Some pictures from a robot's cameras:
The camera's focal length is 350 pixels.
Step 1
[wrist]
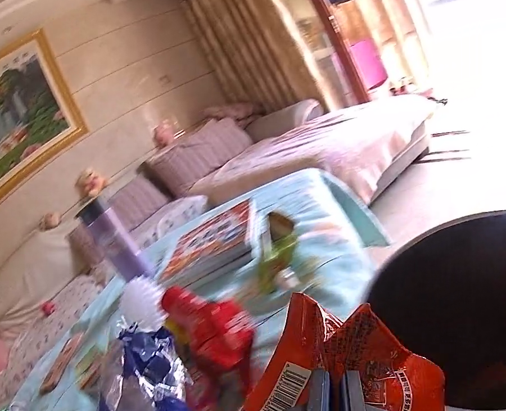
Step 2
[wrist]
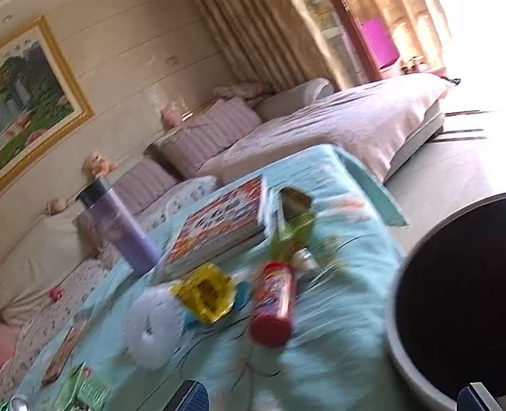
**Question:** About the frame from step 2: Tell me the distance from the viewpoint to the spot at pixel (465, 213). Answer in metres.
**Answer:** Roughly 0.21 m

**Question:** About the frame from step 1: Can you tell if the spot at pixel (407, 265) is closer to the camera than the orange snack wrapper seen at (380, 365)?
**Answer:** No

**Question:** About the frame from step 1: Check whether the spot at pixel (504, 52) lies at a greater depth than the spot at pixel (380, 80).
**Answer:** No

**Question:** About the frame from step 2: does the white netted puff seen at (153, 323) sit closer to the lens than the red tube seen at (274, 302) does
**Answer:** No

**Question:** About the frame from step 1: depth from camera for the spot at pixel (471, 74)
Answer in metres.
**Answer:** Roughly 2.37 m

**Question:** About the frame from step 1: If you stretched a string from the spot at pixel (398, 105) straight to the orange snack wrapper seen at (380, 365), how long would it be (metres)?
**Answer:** Roughly 1.80 m

